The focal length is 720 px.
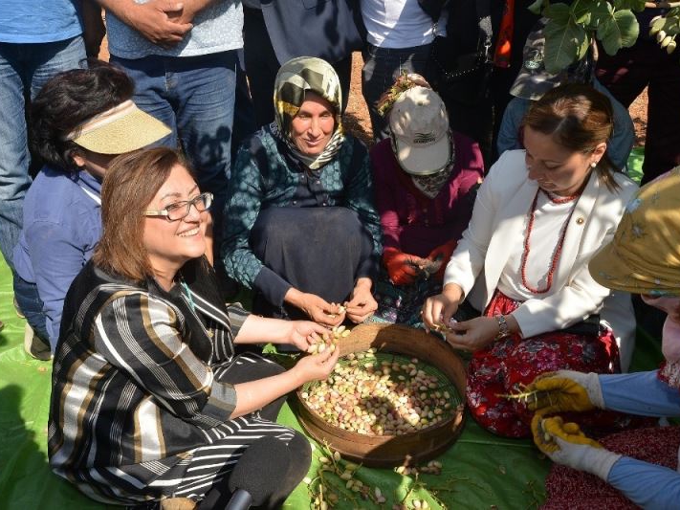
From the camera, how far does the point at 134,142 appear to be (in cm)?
283

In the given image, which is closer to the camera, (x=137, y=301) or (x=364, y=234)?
(x=137, y=301)

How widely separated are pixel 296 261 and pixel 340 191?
0.43 m

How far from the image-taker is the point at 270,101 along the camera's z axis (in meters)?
4.46

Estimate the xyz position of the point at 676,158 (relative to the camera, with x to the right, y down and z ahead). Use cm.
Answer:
(196, -56, 413)

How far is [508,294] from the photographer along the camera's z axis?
10.6 ft

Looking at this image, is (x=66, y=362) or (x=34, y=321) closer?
(x=66, y=362)

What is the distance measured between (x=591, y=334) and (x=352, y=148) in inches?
55.0

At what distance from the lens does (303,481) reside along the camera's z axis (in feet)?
9.09

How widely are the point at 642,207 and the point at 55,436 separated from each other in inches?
79.2

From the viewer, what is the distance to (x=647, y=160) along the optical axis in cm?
427

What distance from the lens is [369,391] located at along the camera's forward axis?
125 inches

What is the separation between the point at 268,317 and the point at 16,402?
3.84ft

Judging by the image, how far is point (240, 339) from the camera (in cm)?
301

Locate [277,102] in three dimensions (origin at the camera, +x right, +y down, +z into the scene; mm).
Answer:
(-280, -687, 3237)

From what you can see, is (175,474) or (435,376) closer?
(175,474)

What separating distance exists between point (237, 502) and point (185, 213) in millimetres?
928

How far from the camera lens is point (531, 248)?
10.2 ft

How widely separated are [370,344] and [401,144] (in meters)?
0.97

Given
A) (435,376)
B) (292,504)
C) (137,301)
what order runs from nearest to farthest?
1. (137,301)
2. (292,504)
3. (435,376)

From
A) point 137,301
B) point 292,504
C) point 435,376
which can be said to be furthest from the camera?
point 435,376

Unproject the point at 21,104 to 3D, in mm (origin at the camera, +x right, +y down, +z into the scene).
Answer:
(-1538, -726, 3486)

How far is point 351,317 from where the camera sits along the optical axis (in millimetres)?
3302
